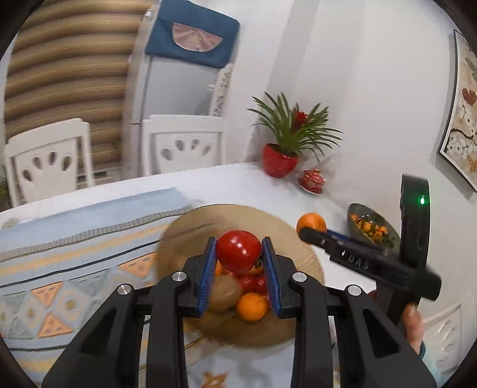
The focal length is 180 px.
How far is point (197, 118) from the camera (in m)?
0.654
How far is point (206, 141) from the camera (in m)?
0.728
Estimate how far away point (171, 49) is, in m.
0.712
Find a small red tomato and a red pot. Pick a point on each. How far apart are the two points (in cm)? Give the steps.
Small red tomato: pixel (237, 248), depth ≈ 11.0 cm
Red pot: pixel (279, 164), depth ≈ 70.9 cm
Gap in the image plane ≈ 22.3 cm
Depth gap = 70.9 - 11.0 = 59.9 cm
Distance = √(gap in the image plane² + depth gap²) = √(22.3² + 59.9²) = 63.9 cm
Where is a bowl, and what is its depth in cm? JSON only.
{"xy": [390, 240], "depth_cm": 47.0}
